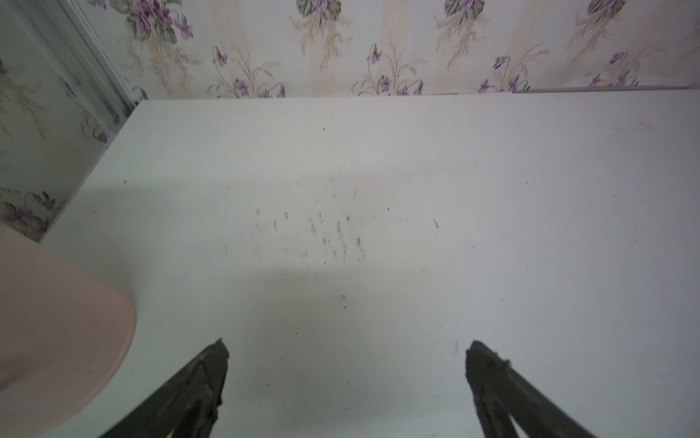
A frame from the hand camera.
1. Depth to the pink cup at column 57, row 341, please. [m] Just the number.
0.128
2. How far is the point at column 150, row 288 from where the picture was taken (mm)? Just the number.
205
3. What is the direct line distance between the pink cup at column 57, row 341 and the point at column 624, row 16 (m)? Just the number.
0.739
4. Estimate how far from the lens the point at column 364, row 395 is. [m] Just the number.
0.166
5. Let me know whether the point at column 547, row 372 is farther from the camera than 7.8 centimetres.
Yes
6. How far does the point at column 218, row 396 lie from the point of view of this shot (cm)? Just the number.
9.1
